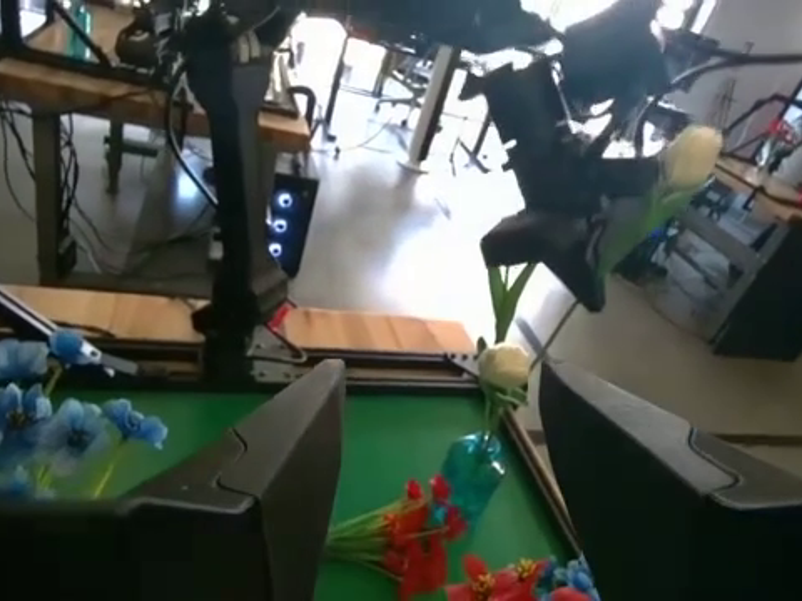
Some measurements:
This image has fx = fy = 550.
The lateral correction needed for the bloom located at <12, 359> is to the left.
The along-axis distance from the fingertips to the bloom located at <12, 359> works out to 5.7 in.
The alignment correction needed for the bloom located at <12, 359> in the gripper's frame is 8.1 in left and 2.7 in down.
